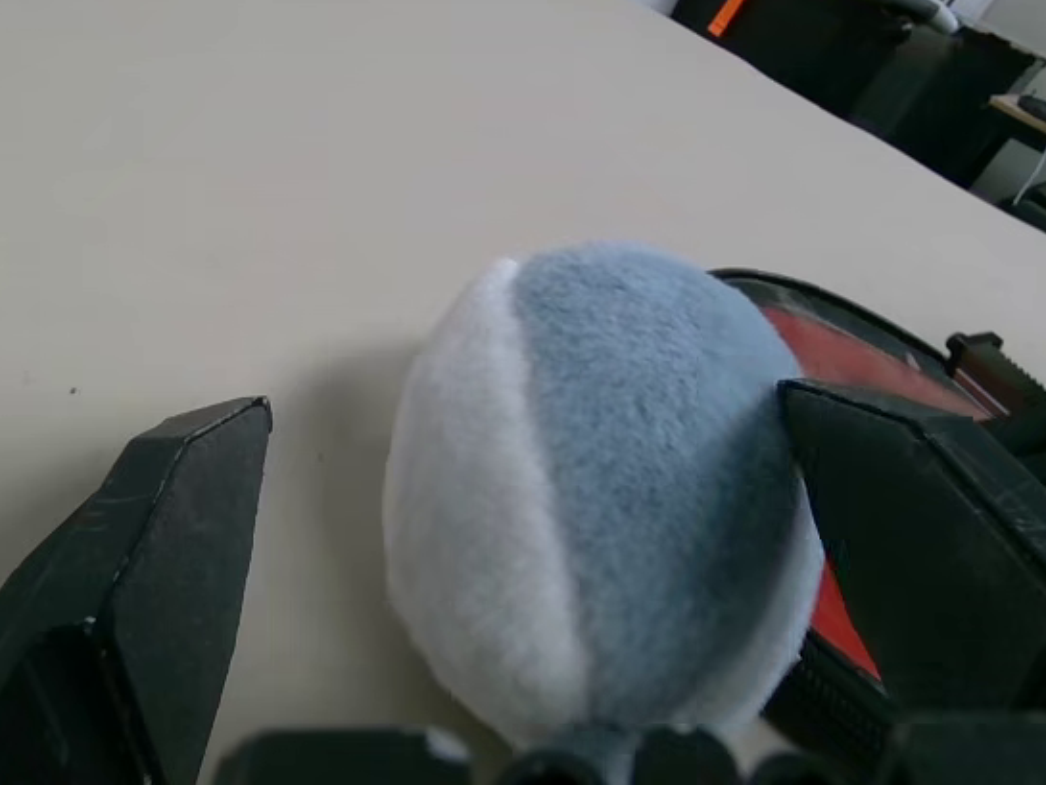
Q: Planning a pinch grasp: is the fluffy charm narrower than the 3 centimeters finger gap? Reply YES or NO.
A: NO
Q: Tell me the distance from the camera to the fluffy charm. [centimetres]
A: 8.6 centimeters
